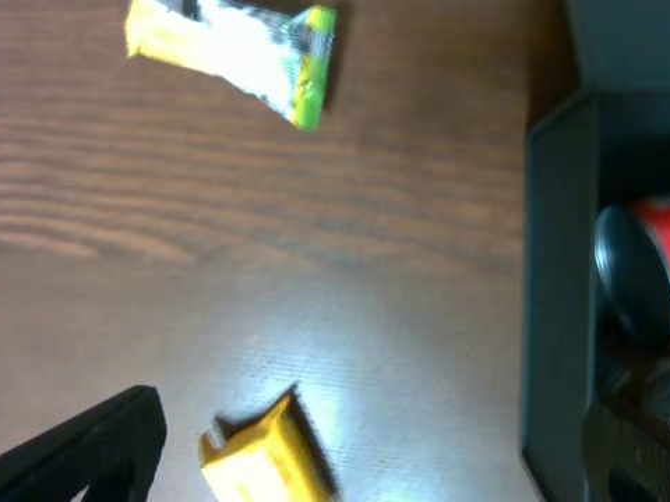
1. In terms of distance from the camera, does the surface at (656,135) exceed the surface at (59,109)?
1) Yes
2) No
2) No
2. distance from camera to the surface at (595,271)?
1) 6.3 inches
2) 2.9 inches
3) 13.6 inches
1) 6.3 inches
3. What's the camera depth reading for the surface at (325,460)?
1) 17.4 inches
2) 28.9 inches
3) 10.5 inches
4) 6.3 inches
3) 10.5 inches
4. Estimate depth: the surface at (316,382).
1) 5.6 inches
2) 10.4 inches
2) 10.4 inches
5. How far does the camera sit from the surface at (16,187)?
1) 11.2 inches
2) 5.8 inches
1) 11.2 inches
6. Find the depth of the surface at (505,300).
1) 14.6 inches
2) 22.2 inches
3) 9.7 inches
4) 33.5 inches
3) 9.7 inches
